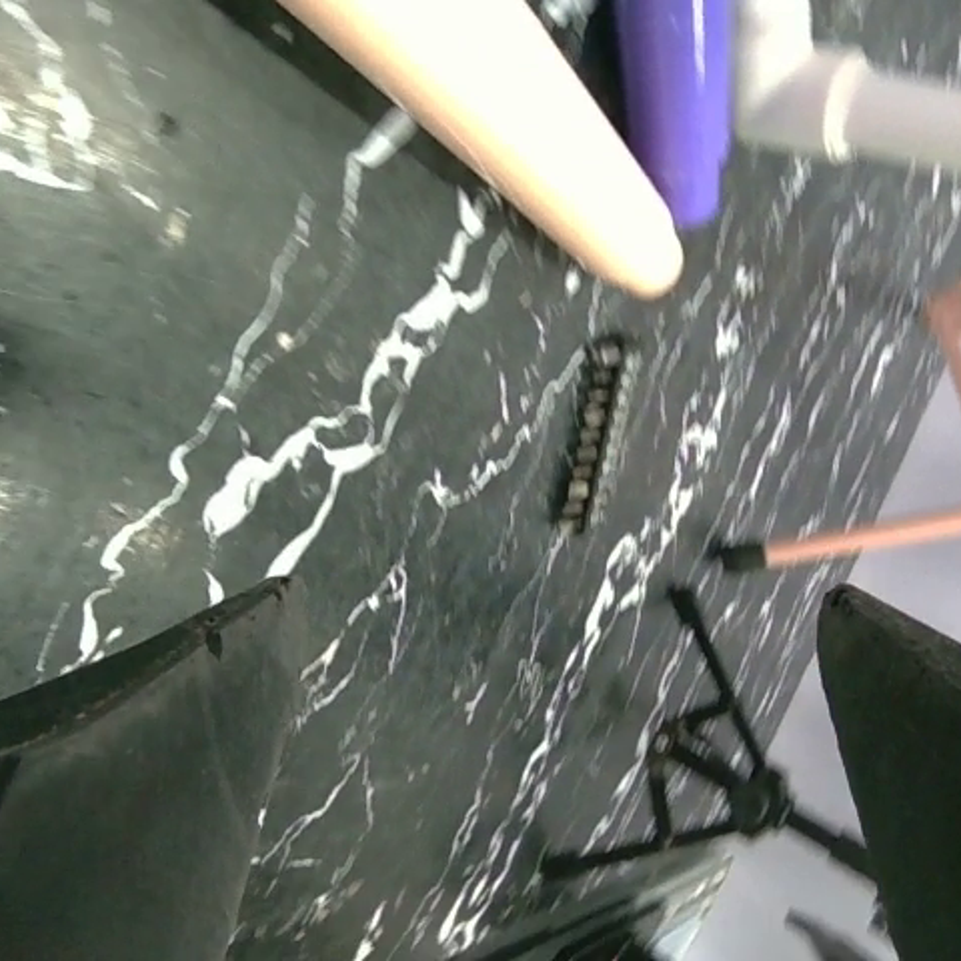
- If the purple tube @ (x=677, y=49) were pushed sideways until it fit snugly against the beige-pink tube @ (x=459, y=59), which way would it travel in the photo, right or left?
- left
- Say someone nudges the purple tube @ (x=677, y=49) straight toward the middle of the picture. Would it slide left or right?
- left
